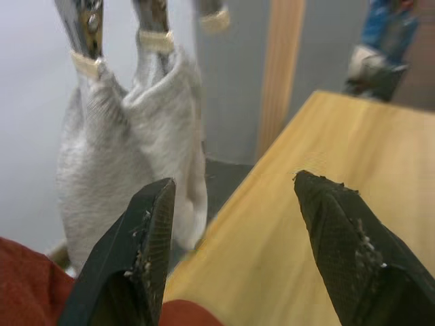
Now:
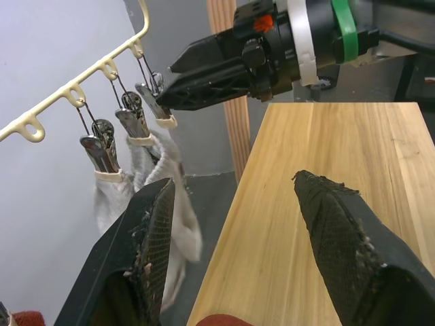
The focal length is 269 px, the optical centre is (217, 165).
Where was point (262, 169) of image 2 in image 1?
[289, 155]
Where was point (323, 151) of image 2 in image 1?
[367, 154]
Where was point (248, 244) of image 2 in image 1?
[249, 232]
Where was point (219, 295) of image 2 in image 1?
[198, 279]
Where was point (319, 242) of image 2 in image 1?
on the gripper
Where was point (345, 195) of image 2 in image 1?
on the gripper
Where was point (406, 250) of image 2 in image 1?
on the gripper
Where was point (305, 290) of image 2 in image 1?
[306, 306]
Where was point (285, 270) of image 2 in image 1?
[286, 275]
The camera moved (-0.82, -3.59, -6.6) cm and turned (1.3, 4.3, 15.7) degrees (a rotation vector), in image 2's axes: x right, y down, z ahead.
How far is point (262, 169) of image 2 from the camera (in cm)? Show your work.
Match in image 1: (289, 155)
Lens distortion: small
Without the rotation = (289, 155) rotated by (-1.3, -4.3, -15.7) degrees = (263, 145)
Shift in y = 145 - 169 = -24 px
Pixels from centre = 145 - 165 = -20 px
Depth = (focal length * move down - pixels from centre * move ahead) / shift = (269 * (-3.59) - (-20) * (-6.6)) / (-24) = (-965.71 - 132) / (-24) = -1097.71 / (-24) = 45.7 cm
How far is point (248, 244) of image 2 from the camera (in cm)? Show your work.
Match in image 1: (249, 232)
Lens distortion: small
Without the rotation = (249, 232) rotated by (-1.3, -4.3, -15.7) degrees = (247, 229)
Shift in y = 229 - 244 = -15 px
Pixels from centre = 229 - 165 = 64 px
Depth = (focal length * move down - pixels from centre * move ahead) / shift = (269 * (-3.59) - 64 * (-6.6)) / (-15) = (-965.71 - (-422.4)) / (-15) = -543.31 / (-15) = 36.2 cm
